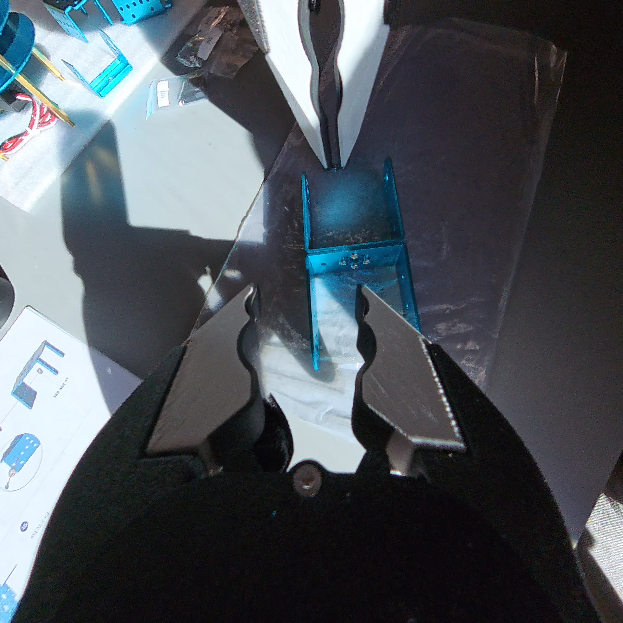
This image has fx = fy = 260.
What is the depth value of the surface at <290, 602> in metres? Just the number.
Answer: 0.038
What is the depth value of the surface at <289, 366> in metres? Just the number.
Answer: 0.159
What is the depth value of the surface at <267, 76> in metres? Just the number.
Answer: 0.228
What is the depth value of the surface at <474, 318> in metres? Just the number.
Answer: 0.153
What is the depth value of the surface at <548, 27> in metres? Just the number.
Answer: 0.195
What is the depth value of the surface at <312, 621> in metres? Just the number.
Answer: 0.037
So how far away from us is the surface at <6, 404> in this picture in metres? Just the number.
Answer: 0.179
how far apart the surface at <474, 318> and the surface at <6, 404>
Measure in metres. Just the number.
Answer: 0.311
